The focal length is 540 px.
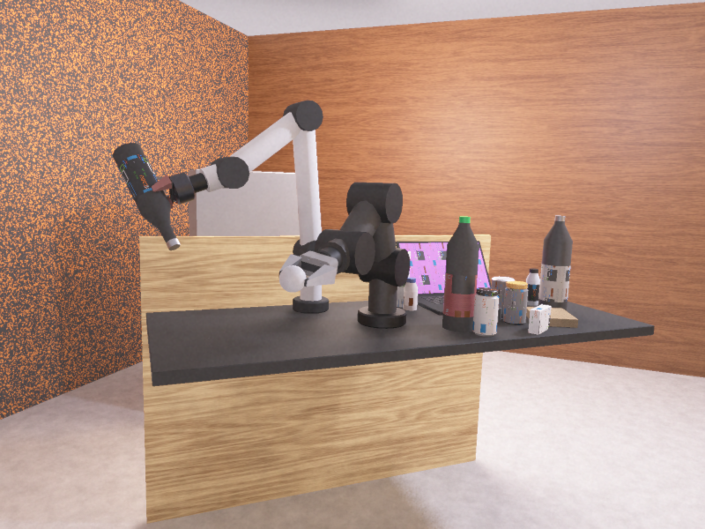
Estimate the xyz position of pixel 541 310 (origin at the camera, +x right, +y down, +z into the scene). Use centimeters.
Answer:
(51.3, 12.6, 146.0)

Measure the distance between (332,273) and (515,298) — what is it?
0.64 m

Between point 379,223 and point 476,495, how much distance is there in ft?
4.63

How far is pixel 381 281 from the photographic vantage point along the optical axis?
1484mm

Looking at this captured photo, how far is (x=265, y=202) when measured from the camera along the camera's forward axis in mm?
2758

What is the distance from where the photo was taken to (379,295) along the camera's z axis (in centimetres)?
149.1

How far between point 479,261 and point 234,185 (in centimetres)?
99.9

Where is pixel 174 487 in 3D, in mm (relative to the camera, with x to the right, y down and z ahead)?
(-659, 822, 1987)

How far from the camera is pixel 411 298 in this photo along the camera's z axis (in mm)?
1698

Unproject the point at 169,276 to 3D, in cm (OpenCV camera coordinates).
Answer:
(-63.7, 4.1, 187.3)

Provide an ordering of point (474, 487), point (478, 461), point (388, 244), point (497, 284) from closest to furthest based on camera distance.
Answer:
point (388, 244) → point (497, 284) → point (474, 487) → point (478, 461)

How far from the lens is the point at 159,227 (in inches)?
53.25

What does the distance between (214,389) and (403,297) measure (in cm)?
80.2

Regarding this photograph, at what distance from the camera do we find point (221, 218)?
2.69 m

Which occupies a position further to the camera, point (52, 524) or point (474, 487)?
point (474, 487)

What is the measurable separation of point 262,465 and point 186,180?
123.8 centimetres

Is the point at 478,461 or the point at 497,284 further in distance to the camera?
the point at 478,461

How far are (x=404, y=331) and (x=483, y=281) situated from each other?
64.6cm

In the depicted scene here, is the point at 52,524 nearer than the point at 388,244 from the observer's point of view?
No

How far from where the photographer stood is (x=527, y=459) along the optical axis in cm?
252.8

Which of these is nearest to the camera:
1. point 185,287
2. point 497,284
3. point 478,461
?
point 497,284

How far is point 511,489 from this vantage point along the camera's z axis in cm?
226.9

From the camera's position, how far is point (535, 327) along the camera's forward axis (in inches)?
57.61
